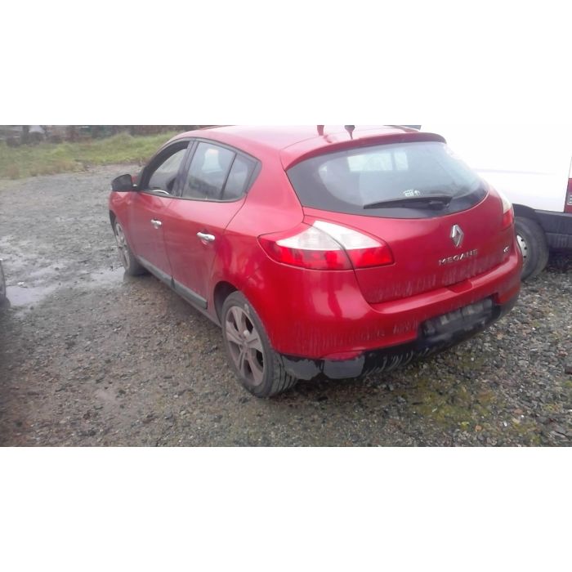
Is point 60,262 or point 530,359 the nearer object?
point 530,359

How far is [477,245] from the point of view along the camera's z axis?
194 centimetres

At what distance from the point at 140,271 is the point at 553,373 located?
8.42 feet

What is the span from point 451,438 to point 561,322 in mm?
1103

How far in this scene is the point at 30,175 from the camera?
8.32ft

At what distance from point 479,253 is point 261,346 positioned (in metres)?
0.96

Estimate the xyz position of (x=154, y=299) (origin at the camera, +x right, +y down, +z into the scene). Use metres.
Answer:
(-0.84, 0.09, 3.08)

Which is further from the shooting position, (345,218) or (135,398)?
(135,398)

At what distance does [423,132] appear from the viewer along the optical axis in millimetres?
2123

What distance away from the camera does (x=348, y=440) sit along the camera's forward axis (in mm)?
1896

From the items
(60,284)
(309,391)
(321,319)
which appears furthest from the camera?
(60,284)

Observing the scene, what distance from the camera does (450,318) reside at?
1907 millimetres

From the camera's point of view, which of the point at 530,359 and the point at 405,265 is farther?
the point at 530,359

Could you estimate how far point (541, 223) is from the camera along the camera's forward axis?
3004 millimetres

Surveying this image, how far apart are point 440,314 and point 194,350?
1.28m

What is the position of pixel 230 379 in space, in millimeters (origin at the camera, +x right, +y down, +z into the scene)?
(-264, 441, 2295)

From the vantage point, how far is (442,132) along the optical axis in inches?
92.4

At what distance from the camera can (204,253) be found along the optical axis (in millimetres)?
2330

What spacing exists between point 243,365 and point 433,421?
33.2 inches

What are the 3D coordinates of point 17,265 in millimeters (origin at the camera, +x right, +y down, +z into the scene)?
(-1428, -107, 2588)

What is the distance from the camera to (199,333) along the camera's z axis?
8.81ft

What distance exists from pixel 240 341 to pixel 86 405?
73 centimetres

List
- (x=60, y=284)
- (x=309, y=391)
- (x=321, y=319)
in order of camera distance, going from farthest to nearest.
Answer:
1. (x=60, y=284)
2. (x=309, y=391)
3. (x=321, y=319)
